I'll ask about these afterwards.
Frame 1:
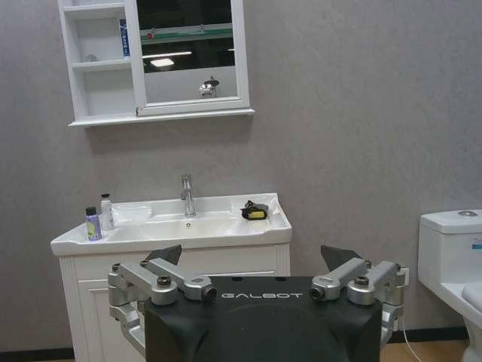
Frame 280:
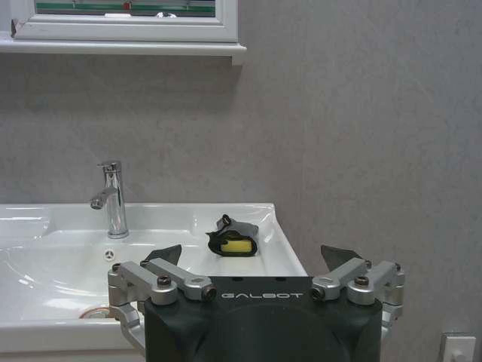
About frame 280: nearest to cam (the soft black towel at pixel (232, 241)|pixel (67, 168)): the soft black towel at pixel (232, 241)
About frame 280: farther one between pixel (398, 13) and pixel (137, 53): pixel (398, 13)
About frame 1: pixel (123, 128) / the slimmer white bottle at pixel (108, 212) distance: 41cm
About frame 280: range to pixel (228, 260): 62cm
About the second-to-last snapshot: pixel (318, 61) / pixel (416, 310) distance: 130cm
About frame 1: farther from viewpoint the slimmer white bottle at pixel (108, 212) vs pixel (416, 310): pixel (416, 310)
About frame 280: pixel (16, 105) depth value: 75cm
